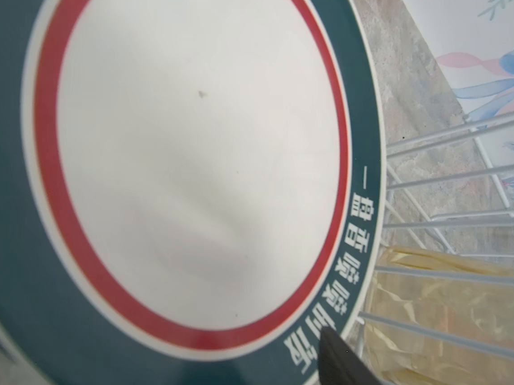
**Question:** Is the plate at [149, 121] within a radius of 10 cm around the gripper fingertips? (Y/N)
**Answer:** Y

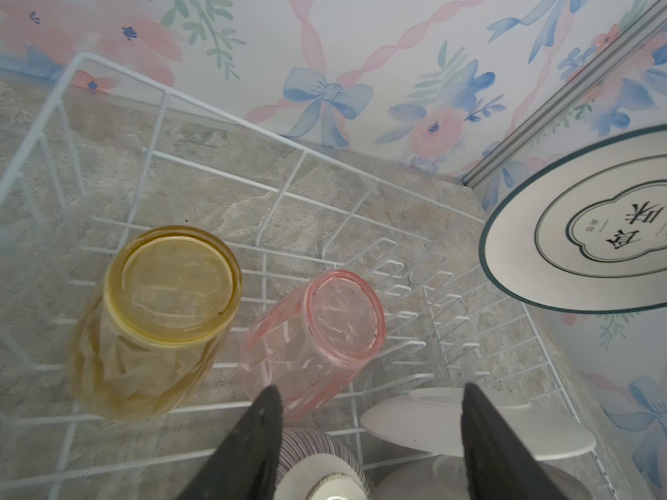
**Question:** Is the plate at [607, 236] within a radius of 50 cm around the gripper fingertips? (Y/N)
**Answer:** Y

